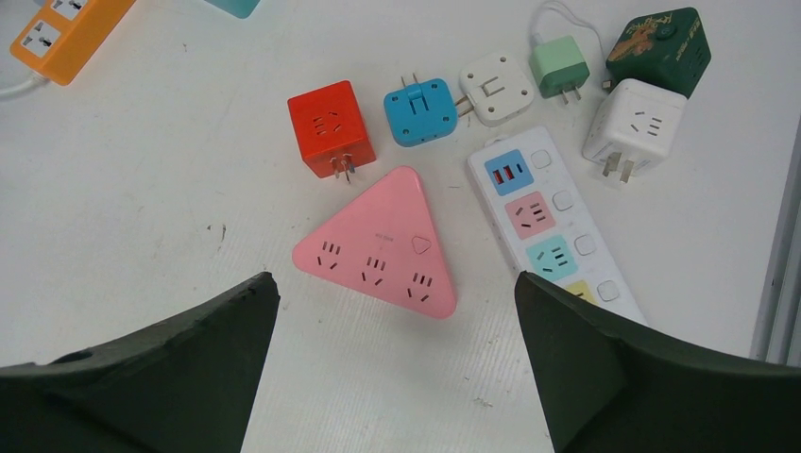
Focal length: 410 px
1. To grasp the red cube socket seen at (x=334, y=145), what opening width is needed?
The true width of the red cube socket seen at (x=334, y=145) is 5.9 centimetres.
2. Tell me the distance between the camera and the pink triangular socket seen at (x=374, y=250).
Relative to the camera, the pink triangular socket seen at (x=374, y=250) sits at a depth of 35.1 centimetres.
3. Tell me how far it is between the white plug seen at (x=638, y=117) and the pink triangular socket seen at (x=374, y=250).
The actual distance between the white plug seen at (x=638, y=117) and the pink triangular socket seen at (x=374, y=250) is close to 24.4 centimetres.
